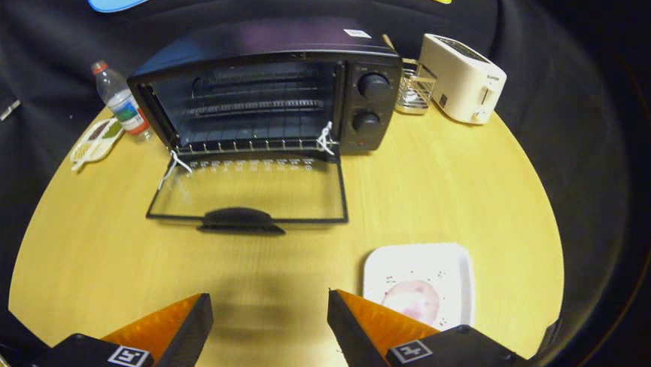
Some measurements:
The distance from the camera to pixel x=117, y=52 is 400 millimetres.
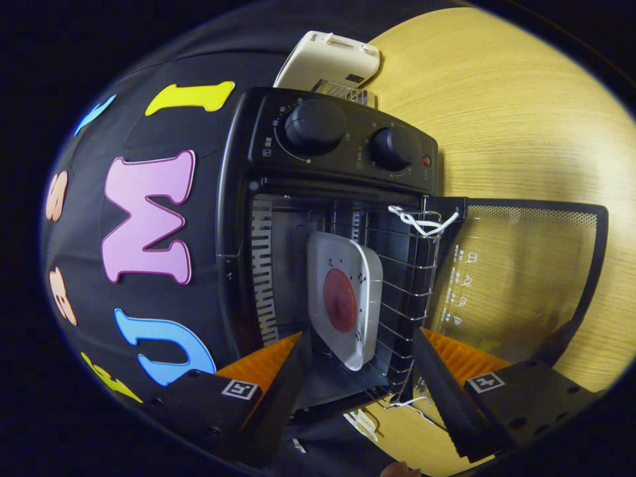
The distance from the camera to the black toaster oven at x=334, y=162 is 140 millimetres.
